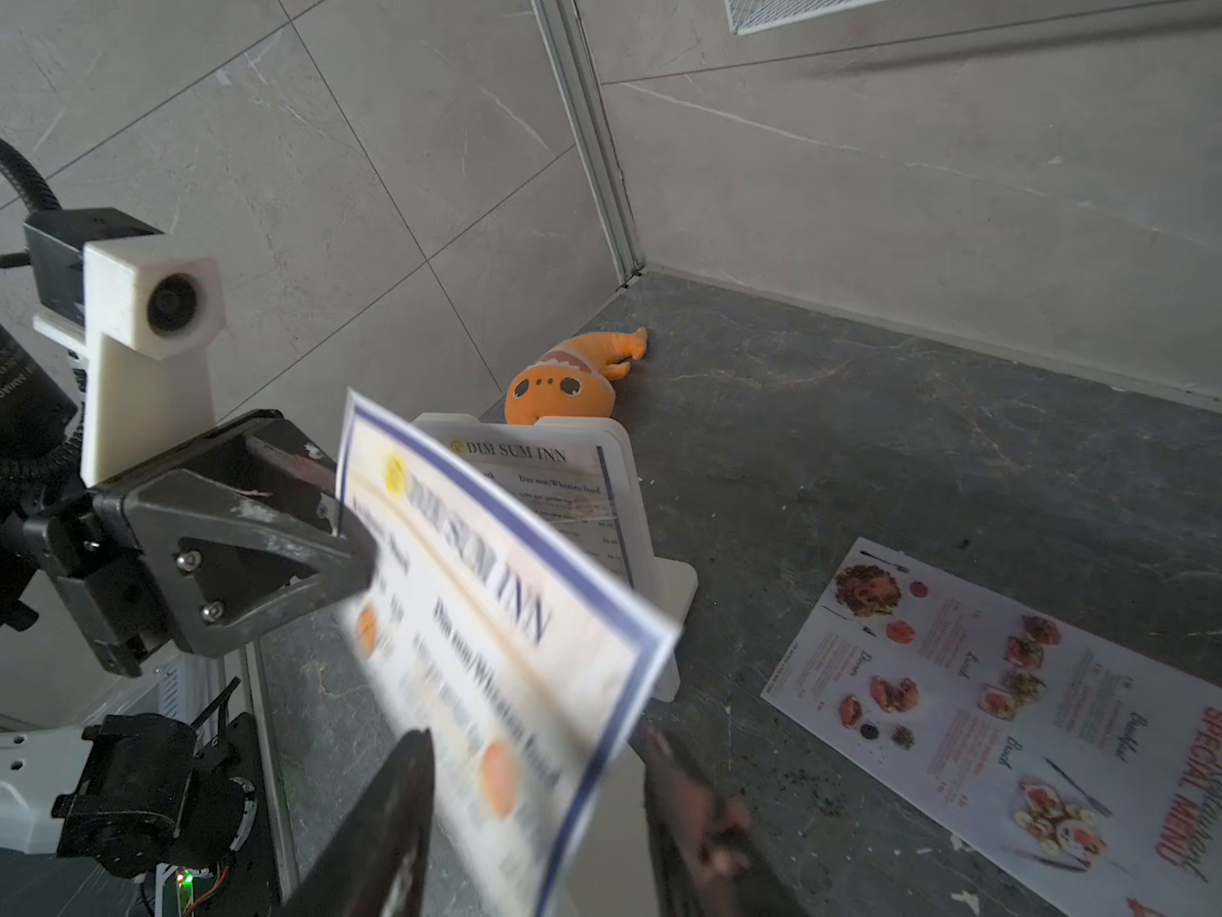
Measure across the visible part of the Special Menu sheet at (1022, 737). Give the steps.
True span ≈ 13.6 cm
Endpoints: (977, 848), (1069, 625)
Span in pixels = √((1069 − 977)² + (848 − 625)²) = 241 px
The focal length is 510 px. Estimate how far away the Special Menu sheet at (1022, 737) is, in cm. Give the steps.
Distance from the camera = focal length × true span ÷ span in pixels = 510 × 13.6 ÷ 241 = 28.8 cm
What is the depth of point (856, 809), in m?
0.299
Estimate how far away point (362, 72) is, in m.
0.569
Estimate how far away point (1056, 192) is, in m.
0.366
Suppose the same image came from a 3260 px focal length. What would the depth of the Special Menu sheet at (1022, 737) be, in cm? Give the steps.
Distance from the camera = focal length × true span ÷ span in pixels = 3260 × 13.6 ÷ 241 = 184.0 cm
